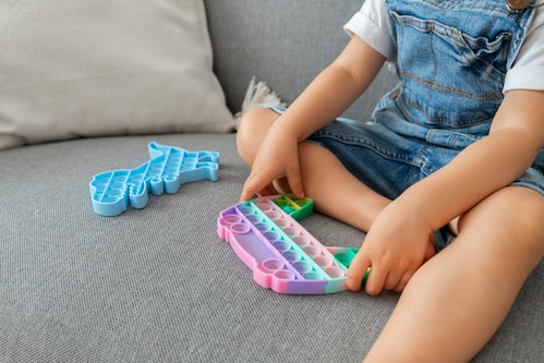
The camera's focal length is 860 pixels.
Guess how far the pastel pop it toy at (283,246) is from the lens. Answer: 79.8 cm.
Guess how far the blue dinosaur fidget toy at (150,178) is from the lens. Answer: 89.9 cm.
